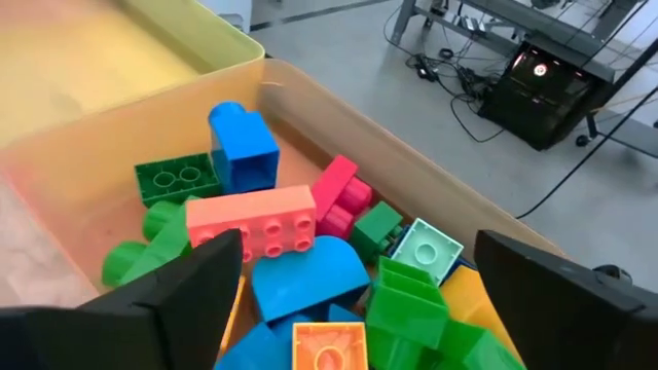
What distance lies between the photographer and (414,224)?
0.212 m

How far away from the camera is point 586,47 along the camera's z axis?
1.842 m

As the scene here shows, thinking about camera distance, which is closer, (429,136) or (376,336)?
(376,336)

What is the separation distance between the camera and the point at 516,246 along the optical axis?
0.296 ft

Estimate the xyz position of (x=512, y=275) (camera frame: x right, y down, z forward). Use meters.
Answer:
(0.048, 0.024, 0.087)

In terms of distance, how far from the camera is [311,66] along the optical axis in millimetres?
2059

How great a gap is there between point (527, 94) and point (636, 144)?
78.9 centimetres

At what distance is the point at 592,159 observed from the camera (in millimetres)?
2006

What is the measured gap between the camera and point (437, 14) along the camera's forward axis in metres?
2.492

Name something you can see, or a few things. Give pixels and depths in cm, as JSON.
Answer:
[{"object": "bricks", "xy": [261, 222], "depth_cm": 16.8}]

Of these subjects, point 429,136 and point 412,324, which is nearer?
point 412,324

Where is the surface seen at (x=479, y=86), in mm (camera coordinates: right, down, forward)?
(1004, -672, 2230)

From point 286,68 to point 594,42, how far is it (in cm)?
228.4

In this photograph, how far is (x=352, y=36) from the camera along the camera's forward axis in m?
2.456

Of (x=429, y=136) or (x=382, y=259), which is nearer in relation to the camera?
(x=382, y=259)

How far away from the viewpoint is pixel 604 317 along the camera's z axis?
0.202ft

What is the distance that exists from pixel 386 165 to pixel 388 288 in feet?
0.373

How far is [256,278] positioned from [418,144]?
167.9cm
